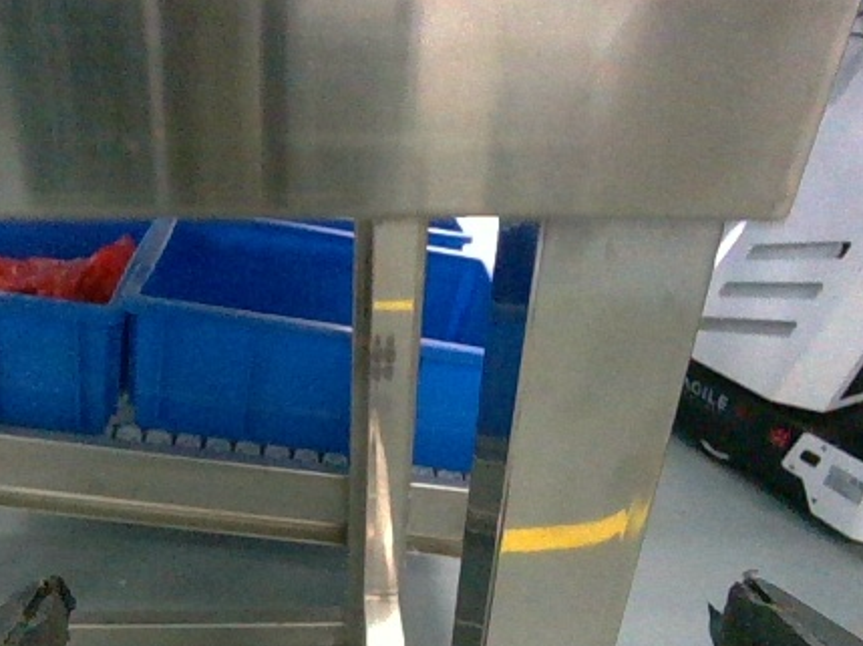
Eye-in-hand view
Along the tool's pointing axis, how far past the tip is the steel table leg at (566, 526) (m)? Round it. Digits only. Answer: 0.08
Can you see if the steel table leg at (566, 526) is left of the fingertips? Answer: No.
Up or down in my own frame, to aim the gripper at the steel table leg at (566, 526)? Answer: down
